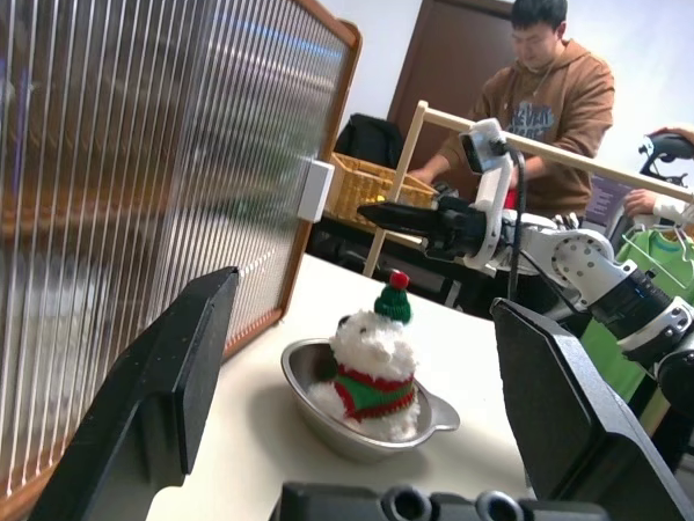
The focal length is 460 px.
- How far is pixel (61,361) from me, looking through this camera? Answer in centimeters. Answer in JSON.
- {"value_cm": 20.8}
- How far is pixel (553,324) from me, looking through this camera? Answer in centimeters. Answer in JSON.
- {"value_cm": 9.5}
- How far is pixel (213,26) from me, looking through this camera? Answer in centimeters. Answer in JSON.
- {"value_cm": 22.4}
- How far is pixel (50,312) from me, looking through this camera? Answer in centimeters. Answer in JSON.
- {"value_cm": 19.2}
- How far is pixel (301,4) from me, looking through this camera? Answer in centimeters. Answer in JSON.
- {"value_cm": 28.9}
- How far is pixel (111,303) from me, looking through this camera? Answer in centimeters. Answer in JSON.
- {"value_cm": 22.9}
